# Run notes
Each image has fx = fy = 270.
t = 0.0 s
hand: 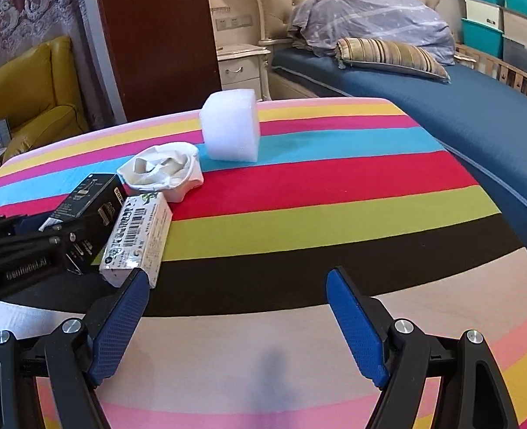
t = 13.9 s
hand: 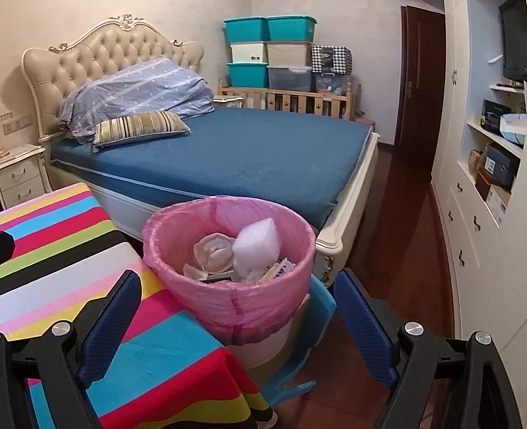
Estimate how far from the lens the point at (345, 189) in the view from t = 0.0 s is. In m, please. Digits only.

0.236

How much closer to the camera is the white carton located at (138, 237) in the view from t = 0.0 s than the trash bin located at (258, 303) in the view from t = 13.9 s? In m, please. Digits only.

0.119

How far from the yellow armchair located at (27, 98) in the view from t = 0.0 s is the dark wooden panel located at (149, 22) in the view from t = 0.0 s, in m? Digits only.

1.136

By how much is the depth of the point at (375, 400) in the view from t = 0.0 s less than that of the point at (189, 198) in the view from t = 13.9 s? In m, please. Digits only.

0.886

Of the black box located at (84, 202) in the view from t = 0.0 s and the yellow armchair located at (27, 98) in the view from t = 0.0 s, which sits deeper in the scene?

yellow armchair

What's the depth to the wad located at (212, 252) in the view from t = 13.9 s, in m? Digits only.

0.461

